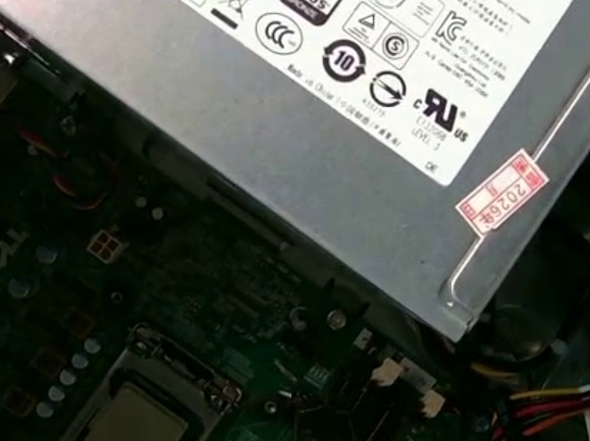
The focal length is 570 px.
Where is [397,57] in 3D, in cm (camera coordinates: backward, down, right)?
(-9.2, -2.7, 1.7)

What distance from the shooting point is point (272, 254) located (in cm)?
23.6

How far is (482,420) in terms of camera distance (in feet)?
0.75

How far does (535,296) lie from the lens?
0.25 meters

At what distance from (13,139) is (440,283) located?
0.19 meters

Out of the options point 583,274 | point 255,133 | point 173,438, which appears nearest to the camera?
point 255,133

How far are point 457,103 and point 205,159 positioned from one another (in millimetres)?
42

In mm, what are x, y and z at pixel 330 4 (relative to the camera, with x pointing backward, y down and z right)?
(-91, -35, 6)

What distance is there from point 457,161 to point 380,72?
0.064ft

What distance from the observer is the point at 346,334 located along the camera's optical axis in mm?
236

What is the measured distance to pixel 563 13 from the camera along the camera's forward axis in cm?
9.4

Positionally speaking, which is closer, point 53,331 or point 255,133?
point 255,133

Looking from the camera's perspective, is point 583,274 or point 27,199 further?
point 583,274

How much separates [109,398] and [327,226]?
0.557ft

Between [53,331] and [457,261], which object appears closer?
[457,261]

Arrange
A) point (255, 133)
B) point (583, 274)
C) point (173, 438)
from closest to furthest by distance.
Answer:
point (255, 133) < point (173, 438) < point (583, 274)

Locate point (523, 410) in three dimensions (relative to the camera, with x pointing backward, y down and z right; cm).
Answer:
(-20.3, 6.7, 8.1)

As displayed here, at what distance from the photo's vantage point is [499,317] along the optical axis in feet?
0.82

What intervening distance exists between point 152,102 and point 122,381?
164 millimetres

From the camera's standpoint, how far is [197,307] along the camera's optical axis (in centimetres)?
23.2

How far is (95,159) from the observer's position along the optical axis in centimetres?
22.9

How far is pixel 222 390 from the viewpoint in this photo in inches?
9.01

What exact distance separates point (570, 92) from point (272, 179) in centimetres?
5.2
